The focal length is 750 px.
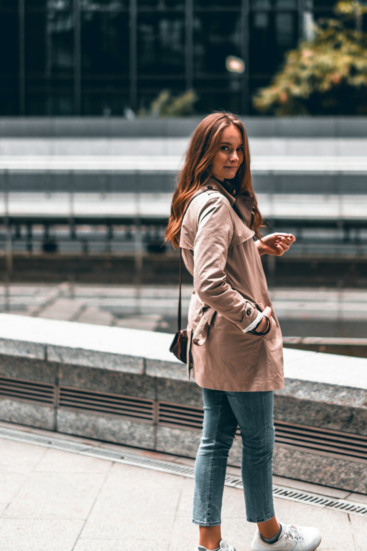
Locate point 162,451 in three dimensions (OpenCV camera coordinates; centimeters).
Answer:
(-13, 109, 462)

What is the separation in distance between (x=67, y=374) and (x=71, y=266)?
718 centimetres

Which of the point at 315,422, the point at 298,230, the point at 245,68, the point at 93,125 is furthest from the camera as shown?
the point at 245,68

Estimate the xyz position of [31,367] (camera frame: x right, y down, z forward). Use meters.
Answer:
(-1.01, 0.61, 4.97)

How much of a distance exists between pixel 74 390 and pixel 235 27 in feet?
80.4

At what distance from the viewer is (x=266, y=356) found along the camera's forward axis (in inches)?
120

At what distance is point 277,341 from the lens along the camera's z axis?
3108mm

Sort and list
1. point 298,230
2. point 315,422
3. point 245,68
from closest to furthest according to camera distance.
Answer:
point 315,422
point 298,230
point 245,68

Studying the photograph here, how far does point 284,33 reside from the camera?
27016mm

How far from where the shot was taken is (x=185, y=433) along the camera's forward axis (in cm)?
450

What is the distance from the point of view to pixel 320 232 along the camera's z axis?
45.8 feet

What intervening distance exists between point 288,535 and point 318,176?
441 inches

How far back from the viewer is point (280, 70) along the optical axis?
88.1 ft

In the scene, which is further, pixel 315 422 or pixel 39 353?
pixel 39 353

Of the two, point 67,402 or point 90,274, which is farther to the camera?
point 90,274

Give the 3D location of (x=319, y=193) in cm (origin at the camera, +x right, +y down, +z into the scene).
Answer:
(254, -152, 1397)

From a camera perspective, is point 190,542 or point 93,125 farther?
point 93,125

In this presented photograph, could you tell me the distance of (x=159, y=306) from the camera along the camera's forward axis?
8641 mm

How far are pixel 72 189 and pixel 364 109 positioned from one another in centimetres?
940

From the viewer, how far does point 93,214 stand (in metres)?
14.1

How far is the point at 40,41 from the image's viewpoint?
91.2 feet

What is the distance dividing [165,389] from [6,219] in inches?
403

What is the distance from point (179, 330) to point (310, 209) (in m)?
10.8
